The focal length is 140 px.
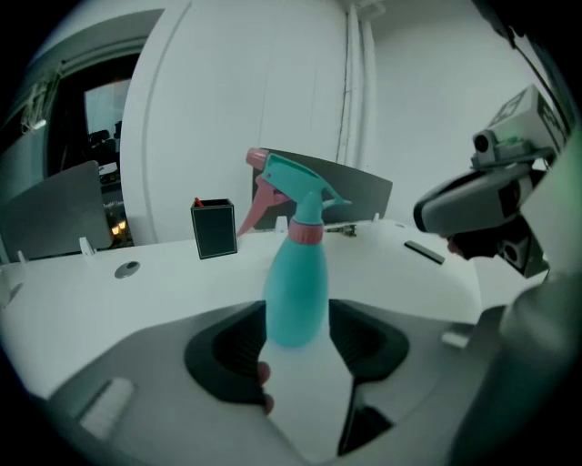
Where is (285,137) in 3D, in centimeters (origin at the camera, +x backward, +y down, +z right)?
(-55.8, -43.4, -3.3)

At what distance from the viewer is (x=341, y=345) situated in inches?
2.83

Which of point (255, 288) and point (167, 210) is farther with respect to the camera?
point (167, 210)

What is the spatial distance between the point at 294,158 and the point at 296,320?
38.4cm

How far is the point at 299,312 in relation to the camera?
4.50 inches

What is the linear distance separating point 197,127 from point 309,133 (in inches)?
20.07

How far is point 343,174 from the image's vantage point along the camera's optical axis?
469 millimetres

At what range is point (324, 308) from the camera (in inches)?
5.03

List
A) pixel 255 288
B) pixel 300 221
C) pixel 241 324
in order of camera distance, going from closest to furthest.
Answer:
pixel 241 324
pixel 300 221
pixel 255 288

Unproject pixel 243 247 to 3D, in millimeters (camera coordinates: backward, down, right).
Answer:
(-334, 37, -124)

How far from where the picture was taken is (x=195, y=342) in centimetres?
3.8

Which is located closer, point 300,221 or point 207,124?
point 300,221

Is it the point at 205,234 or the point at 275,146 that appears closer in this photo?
the point at 205,234

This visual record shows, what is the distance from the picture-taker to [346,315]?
71mm

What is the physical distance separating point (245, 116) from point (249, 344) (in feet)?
2.170

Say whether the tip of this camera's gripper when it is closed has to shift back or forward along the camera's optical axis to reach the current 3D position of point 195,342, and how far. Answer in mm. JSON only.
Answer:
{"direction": "back", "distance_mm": 71}

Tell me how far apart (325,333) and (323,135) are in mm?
840

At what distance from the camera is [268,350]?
0.416 feet

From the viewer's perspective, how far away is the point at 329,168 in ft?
1.420

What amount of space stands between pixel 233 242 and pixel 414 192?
37.95 inches

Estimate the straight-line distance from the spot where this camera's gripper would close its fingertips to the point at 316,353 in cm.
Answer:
9.3

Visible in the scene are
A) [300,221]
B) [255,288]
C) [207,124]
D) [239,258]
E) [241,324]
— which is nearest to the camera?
[241,324]

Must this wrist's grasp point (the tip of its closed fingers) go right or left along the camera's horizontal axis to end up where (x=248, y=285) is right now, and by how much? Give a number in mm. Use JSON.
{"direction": "left", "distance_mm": 83}

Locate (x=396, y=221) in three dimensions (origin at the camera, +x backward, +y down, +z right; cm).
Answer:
(-81.9, -7.4, 71.8)

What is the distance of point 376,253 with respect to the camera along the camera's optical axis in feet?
1.232

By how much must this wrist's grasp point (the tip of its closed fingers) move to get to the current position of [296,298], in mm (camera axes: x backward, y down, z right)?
(-2, 3, -4)

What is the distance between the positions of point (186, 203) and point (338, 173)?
57.6 centimetres
